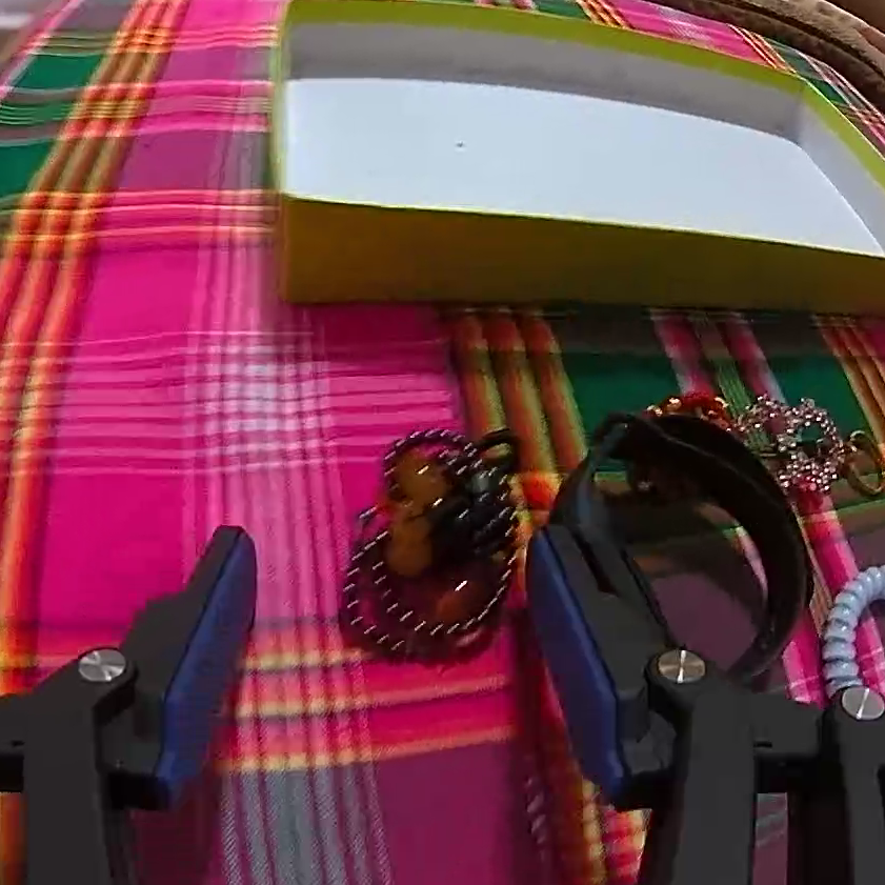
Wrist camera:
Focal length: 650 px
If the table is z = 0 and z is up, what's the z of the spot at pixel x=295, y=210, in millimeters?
31 mm
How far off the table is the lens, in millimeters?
126 mm
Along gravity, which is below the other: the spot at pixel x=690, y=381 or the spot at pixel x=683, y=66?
the spot at pixel x=690, y=381
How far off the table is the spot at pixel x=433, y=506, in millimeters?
19 mm
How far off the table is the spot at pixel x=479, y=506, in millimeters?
19 mm
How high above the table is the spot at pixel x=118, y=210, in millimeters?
0 mm
